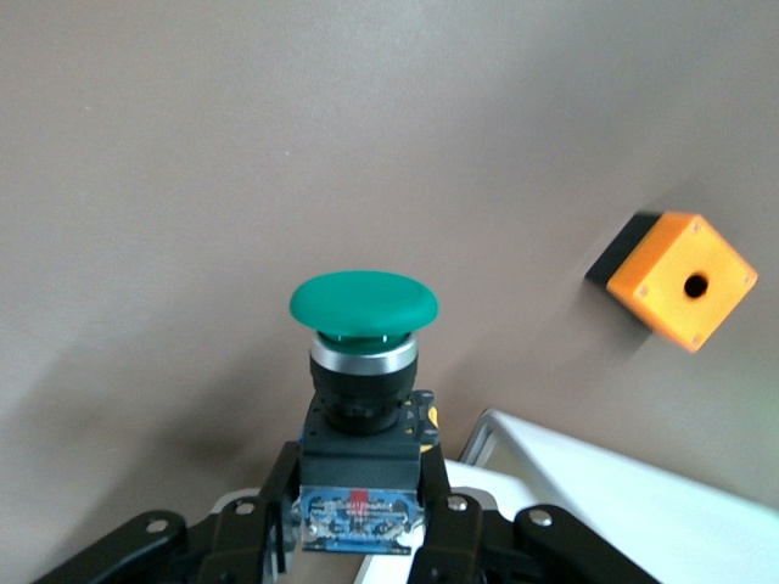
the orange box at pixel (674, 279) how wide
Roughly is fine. 10 cm.
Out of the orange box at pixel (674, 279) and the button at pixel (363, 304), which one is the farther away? The orange box.
